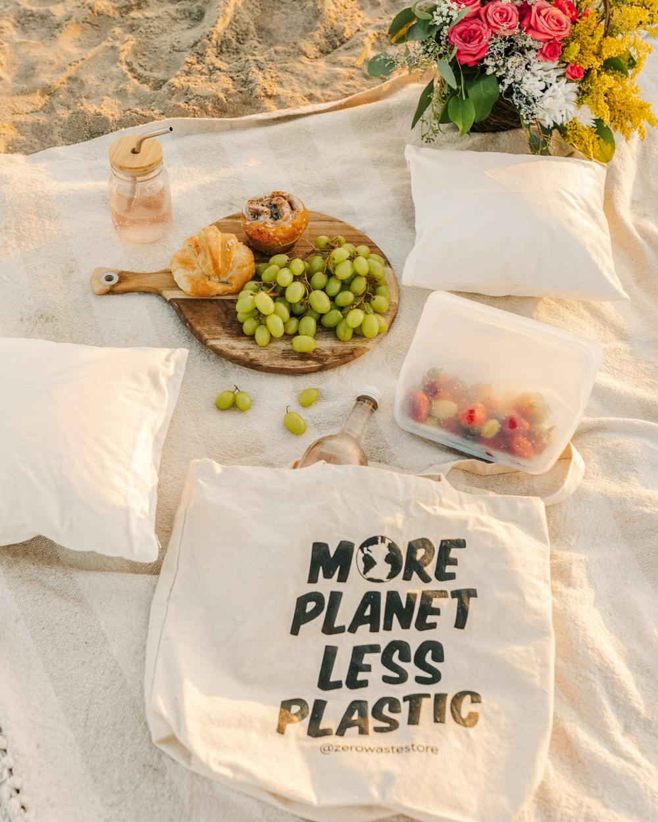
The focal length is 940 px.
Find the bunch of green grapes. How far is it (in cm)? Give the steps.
Pixel: (316, 295)
Edges: (237, 310), (385, 282)
Apparent span = sqrt((385 - 237)^2 + (310 - 282)^2) = 151 px
Actual span: about 21.0 cm
Distance = focal length * actual span / apparent span = 940 * 21.0 / 151 = 130.7 cm
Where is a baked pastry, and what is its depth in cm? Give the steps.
Pixel: (212, 264)
Edges: (171, 267), (253, 260)
Apparent span = sqrt((253 - 171)^2 + (267 - 260)^2) = 82 px
Actual span: about 11.6 cm
Distance = focal length * actual span / apparent span = 940 * 11.6 / 82 = 133.0 cm
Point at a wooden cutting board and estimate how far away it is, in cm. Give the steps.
Pixel: (222, 310)
Edges: (94, 292), (392, 317)
Apparent span = sqrt((392 - 94)^2 + (317 - 292)^2) = 299 px
Actual span: about 42.2 cm
Distance = focal length * actual span / apparent span = 940 * 42.2 / 299 = 132.7 cm
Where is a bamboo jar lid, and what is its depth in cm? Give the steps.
Pixel: (135, 160)
Edges: (109, 154), (161, 155)
Apparent span = sqrt((161 - 109)^2 + (155 - 154)^2) = 52 px
Actual span: about 7.3 cm
Distance = focal length * actual span / apparent span = 940 * 7.3 / 52 = 132.0 cm
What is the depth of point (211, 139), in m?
1.572
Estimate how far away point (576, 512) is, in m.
1.199
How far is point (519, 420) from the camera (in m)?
1.204
